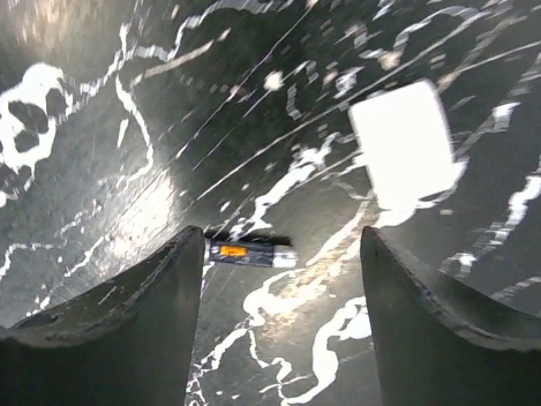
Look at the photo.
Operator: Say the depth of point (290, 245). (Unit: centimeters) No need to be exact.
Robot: 21 centimeters.
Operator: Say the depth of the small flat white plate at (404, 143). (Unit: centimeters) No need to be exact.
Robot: 19 centimeters.
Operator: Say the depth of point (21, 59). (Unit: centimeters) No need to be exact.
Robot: 17 centimeters.
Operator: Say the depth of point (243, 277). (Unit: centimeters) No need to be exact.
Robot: 21 centimeters.
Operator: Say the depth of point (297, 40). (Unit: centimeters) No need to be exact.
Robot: 18 centimeters.
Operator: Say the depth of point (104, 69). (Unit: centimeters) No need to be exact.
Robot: 18 centimeters.
